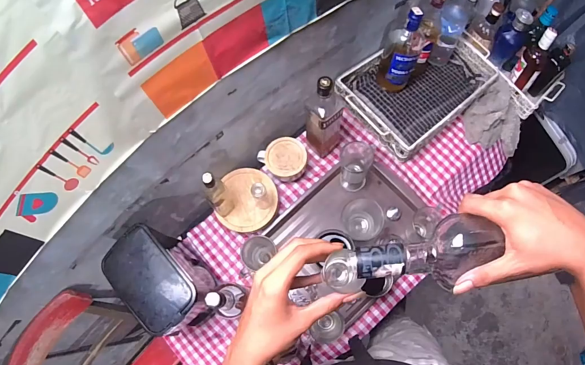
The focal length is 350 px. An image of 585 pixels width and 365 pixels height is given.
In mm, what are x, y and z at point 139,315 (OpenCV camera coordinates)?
(-291, 241, 571)

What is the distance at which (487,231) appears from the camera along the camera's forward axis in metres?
0.314

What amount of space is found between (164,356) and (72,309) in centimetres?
45.7

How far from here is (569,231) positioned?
24.8 centimetres

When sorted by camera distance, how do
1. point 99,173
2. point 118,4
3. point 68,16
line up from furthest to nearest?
point 99,173, point 118,4, point 68,16

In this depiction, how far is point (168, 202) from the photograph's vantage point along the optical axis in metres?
0.767

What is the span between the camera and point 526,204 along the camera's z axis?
0.913 feet

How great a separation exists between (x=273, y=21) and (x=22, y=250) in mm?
591

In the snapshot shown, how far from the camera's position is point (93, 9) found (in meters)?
0.305

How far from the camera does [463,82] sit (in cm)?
91.6

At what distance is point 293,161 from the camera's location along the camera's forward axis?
0.835m

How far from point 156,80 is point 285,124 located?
42.8cm

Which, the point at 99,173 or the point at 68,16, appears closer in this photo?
the point at 68,16

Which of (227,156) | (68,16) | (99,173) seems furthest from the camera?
(227,156)

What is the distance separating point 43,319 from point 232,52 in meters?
0.725

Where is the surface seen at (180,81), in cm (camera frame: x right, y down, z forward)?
(-17.6, -15.9, 51.1)

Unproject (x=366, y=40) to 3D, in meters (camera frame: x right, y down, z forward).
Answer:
(0.175, -0.353, 0.792)

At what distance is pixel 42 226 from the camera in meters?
0.478

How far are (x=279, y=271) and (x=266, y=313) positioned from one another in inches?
1.83

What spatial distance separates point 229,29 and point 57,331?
2.648ft

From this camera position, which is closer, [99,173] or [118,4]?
[118,4]

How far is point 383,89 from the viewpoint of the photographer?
0.903 m
